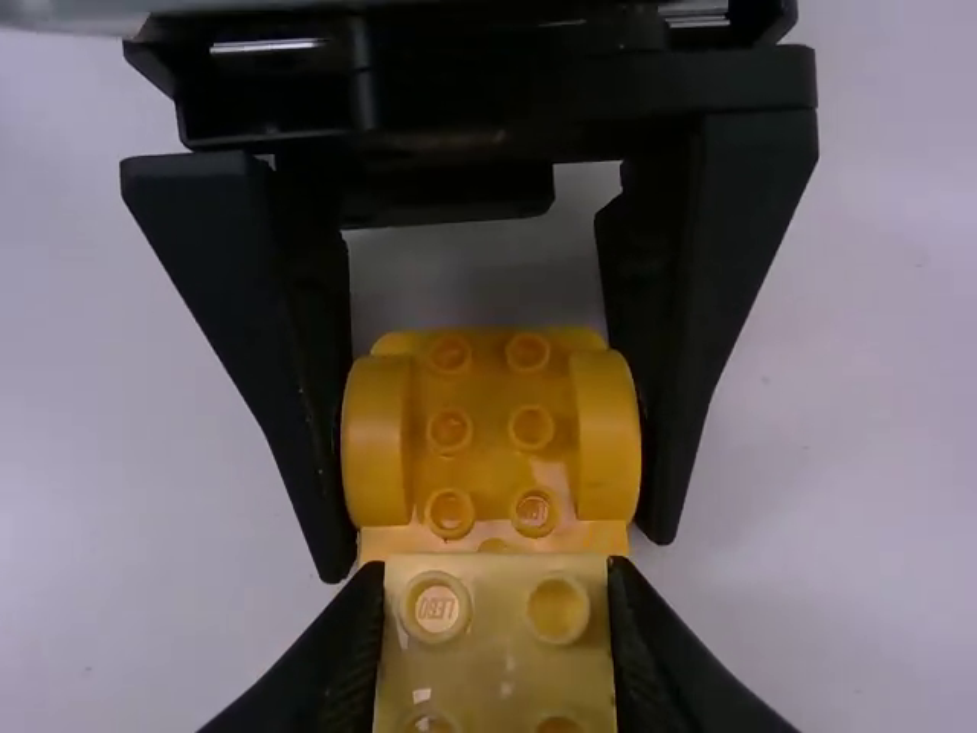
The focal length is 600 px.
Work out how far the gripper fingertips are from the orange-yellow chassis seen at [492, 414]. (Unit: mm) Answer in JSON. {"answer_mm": 31}
